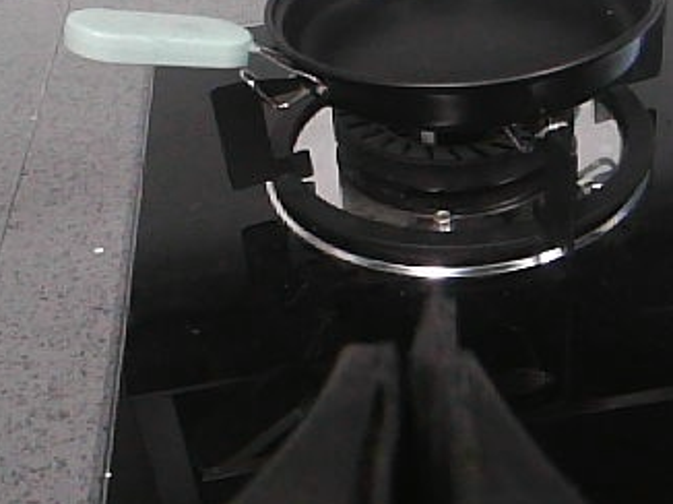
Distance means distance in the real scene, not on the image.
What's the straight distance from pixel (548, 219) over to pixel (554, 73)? 2.8 inches.
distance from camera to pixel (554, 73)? 13.7 inches.
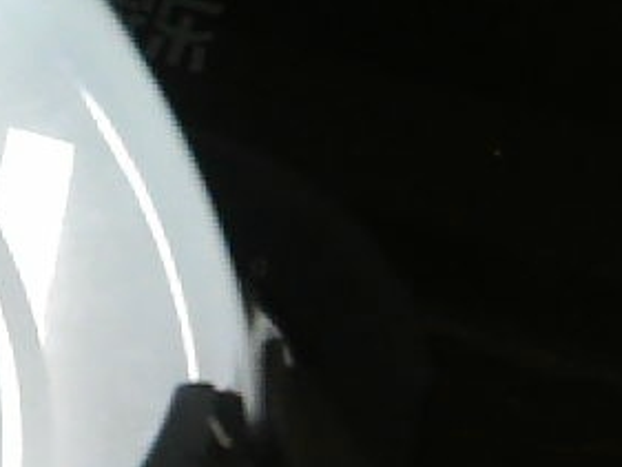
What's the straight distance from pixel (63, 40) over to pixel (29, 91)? 0.4 inches.
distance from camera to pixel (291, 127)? 8.3 inches.
